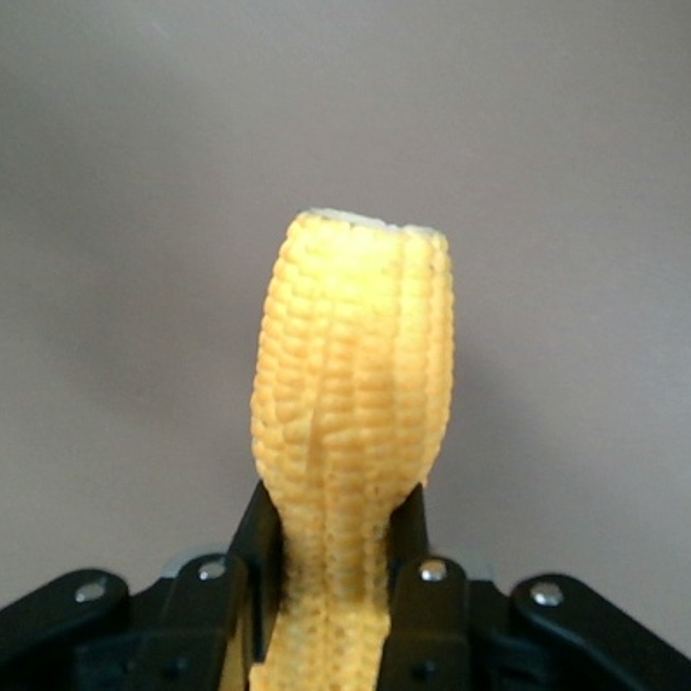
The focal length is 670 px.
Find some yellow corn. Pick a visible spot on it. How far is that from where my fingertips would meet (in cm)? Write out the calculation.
Where the fingertips would meet: pixel (342, 522), depth ≈ 16.4 cm
Yellow corn: pixel (354, 366), depth ≈ 13.4 cm
Ahead = object depth - fingertip depth = 13.4 - 16.4 = -3.0 cm
Right of the fingertips ≈ 0.4 cm
Down from the fingertips ≈ -4.2 cm
Distance = sqrt(ahead^2 + right^2 + down^2) = sqrt((-3.0)^2 + 0.4^2 + (-4.2)^2) = 5.2 cm
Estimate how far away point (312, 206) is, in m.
0.31
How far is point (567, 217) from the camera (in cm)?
32.0
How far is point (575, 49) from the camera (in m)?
0.30
